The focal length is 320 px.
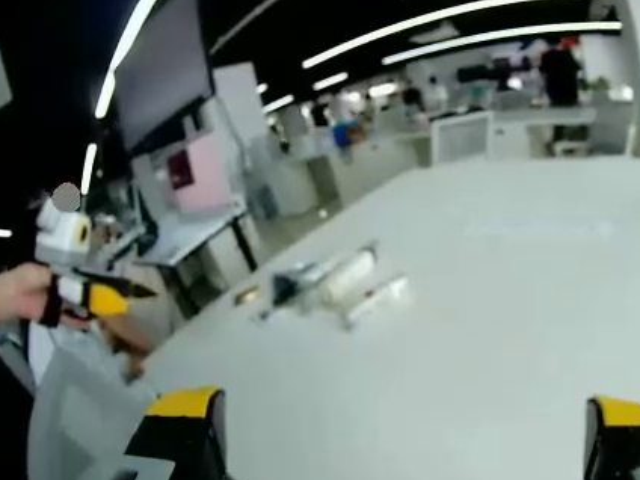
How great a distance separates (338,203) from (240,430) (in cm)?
385.0

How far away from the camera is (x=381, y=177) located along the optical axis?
117.33 inches

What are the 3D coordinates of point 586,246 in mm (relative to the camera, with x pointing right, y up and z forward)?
(421, -8, 384)

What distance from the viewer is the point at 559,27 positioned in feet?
10.827

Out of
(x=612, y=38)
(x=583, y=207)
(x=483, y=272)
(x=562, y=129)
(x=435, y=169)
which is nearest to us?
(x=483, y=272)

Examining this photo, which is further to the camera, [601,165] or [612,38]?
[612,38]

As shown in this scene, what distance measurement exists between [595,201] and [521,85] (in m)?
4.750

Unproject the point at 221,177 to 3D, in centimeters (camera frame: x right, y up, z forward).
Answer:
(-27.7, 16.8, 84.2)

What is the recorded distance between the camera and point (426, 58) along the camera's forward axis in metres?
4.613

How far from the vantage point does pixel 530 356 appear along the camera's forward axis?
0.265m

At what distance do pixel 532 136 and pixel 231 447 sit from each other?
111.76 inches

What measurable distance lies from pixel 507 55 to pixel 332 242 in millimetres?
5144

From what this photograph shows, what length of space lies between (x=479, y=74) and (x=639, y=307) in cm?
533.5

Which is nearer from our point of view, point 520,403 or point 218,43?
point 520,403

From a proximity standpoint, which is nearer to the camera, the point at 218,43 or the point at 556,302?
the point at 556,302

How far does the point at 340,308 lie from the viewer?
0.501 metres

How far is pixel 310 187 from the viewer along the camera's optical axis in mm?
4245

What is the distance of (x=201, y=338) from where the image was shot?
1.877ft

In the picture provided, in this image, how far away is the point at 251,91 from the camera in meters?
4.814

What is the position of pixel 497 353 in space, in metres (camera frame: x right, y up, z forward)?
(0.186, -0.125, 0.292)

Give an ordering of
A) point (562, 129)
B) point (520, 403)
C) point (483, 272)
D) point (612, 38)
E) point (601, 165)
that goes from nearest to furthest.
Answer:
point (520, 403) < point (483, 272) < point (601, 165) < point (562, 129) < point (612, 38)

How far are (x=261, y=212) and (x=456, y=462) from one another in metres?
4.507

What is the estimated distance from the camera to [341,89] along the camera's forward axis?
545.8 cm
